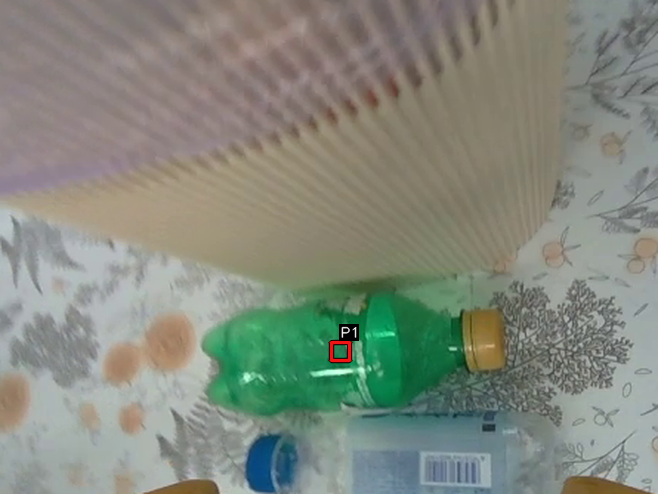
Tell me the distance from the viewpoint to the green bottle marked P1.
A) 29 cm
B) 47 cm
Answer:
A)
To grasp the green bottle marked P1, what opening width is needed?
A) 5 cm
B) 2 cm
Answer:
A)
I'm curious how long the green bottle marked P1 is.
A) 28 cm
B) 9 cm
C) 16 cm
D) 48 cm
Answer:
C)
